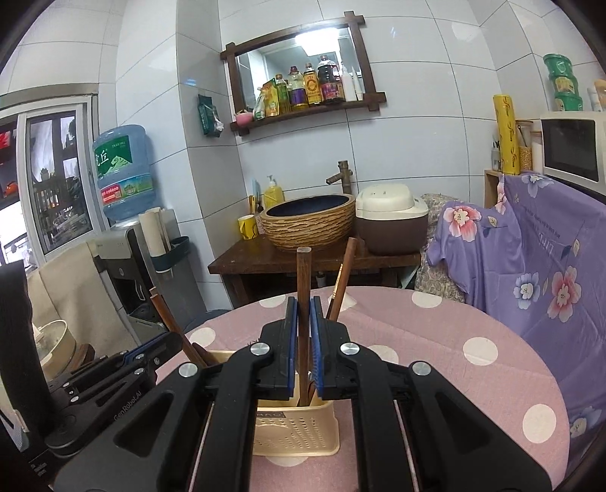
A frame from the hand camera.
Compare the depth of the point at (325, 260) and the point at (253, 242); which is closer to the camera? -> point at (325, 260)
From the camera's point of view, which is nearer: the point at (313, 430) or the point at (320, 137)? -> point at (313, 430)
What depth does the camera see the point at (314, 228) at? Give it in m. Leave out the unit. -> 0.764
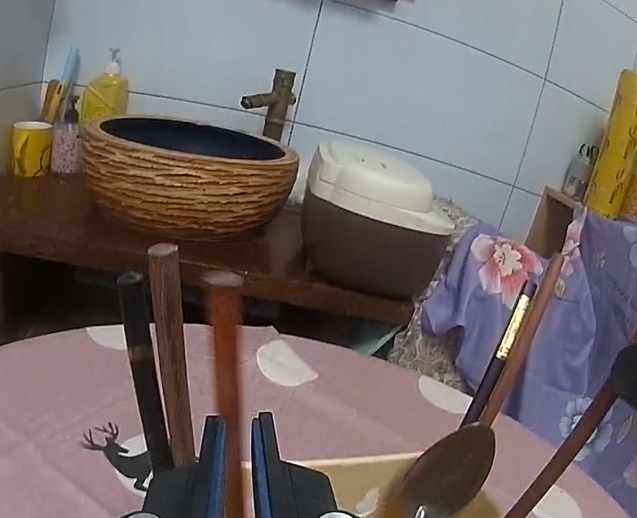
Compare the depth of the point at (289, 270) and the point at (87, 361); which is closer to the camera? -> point at (87, 361)
From the camera's point of view, which is nearer: the point at (263, 69) or the point at (318, 289)? -> point at (318, 289)
What depth does the camera see the point at (465, 358) at? Give it in m. Leave out the unit. -> 0.777
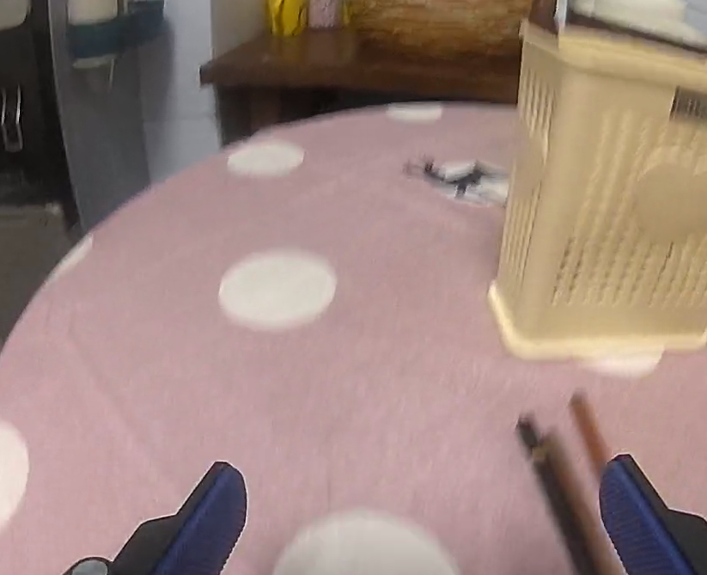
Compare the depth of the point at (332, 499) and the point at (405, 277); which is closer to the camera? -> point at (332, 499)
From the camera's point of view, which is nearer: the point at (399, 406) or the point at (591, 191)? -> point at (591, 191)
What depth does the camera see the point at (628, 196) at? Give it in m. Leave out the unit. -> 0.202
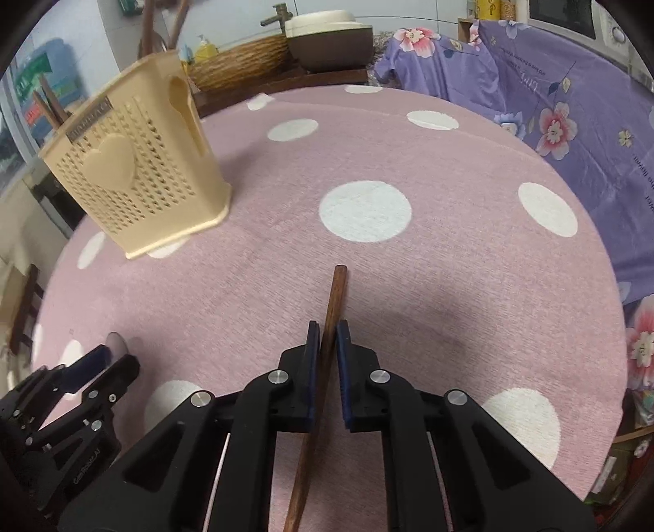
Compare the depth of the point at (209, 83) and the point at (205, 195); which is closer to the camera? -> point at (205, 195)
From the camera's point of view, which is nearer: the point at (280, 444) or the point at (213, 162)? -> point at (280, 444)
What depth does the camera see the point at (333, 306) at? Give it in m. Leave out the unit. -> 0.139
